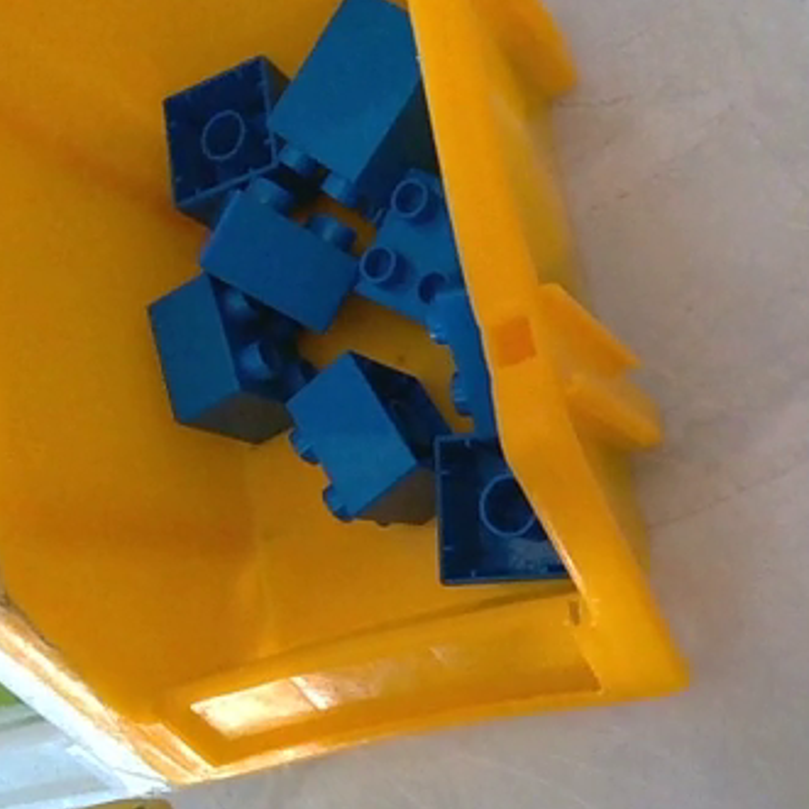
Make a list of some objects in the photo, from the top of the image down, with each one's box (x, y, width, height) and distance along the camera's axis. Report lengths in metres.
blue toy block: [164, 56, 149, 169]; 0.241 m
blue toy block: [354, 171, 108, 152]; 0.217 m
blue toy block: [200, 181, 157, 151]; 0.219 m
blue toy block: [149, 276, 161, 166]; 0.217 m
blue toy block: [428, 281, 68, 156]; 0.189 m
blue toy block: [288, 352, 162, 173]; 0.202 m
blue toy block: [435, 435, 132, 152]; 0.203 m

